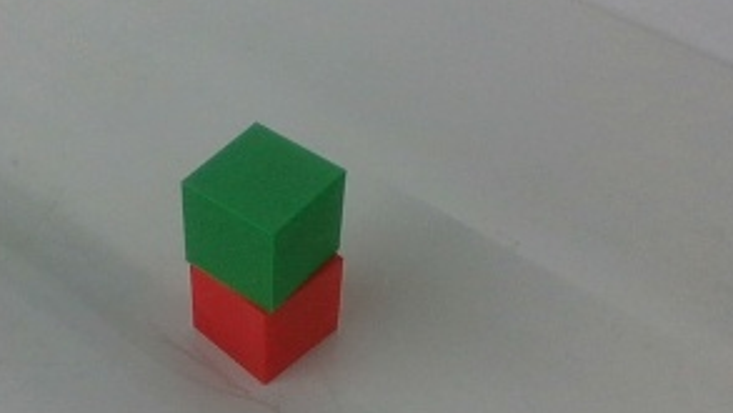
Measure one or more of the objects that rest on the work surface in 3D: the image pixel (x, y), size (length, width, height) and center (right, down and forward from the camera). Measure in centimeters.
- red cube: [266, 344]; [6.8, 3.3, 4.7]; [-4.6, 5.6, 51.6] cm

